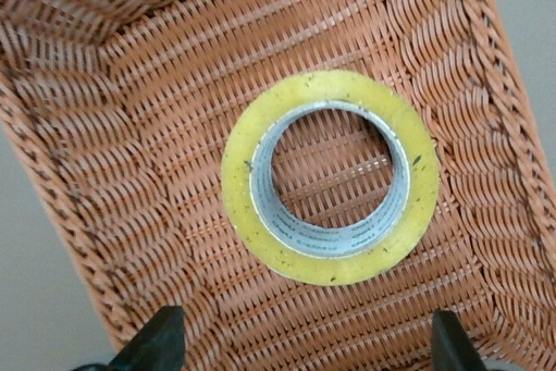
Question: narrower than 8 inches, the tape?
Answer: Yes

Question: What's the z-distance of the tape from the camera? No need to be exact.
Answer: Approximately 9 inches

